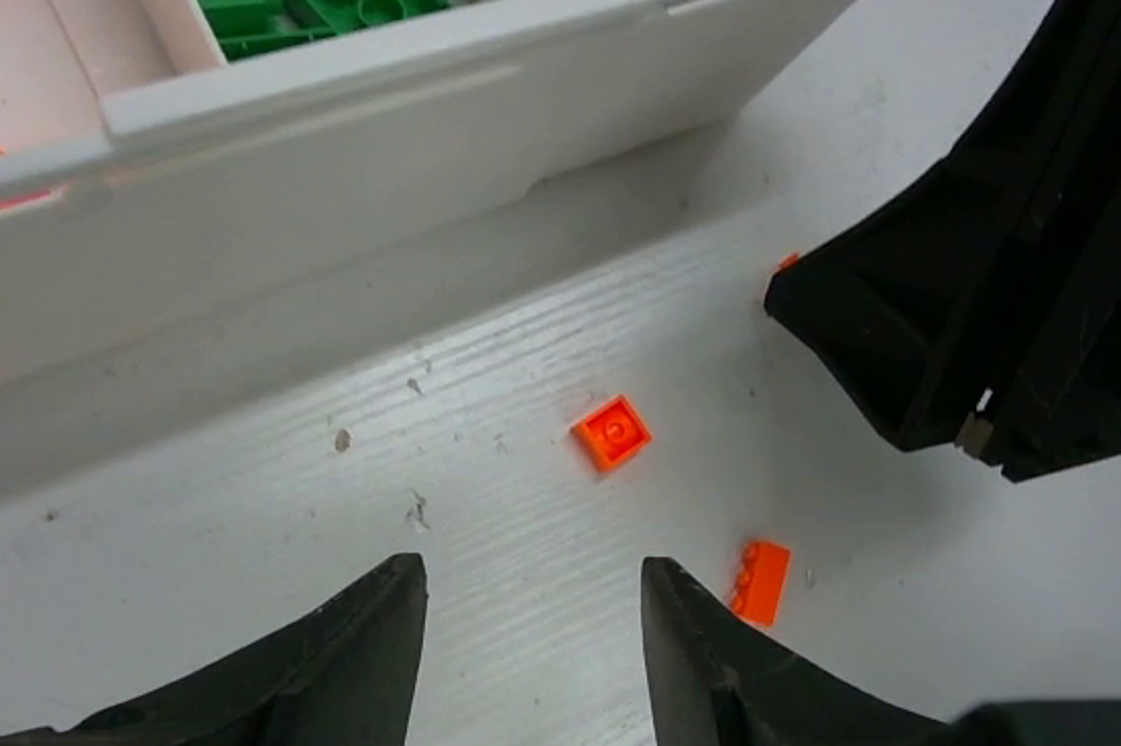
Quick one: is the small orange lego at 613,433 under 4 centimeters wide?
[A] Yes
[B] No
A
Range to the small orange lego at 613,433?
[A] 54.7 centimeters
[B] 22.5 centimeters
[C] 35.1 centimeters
B
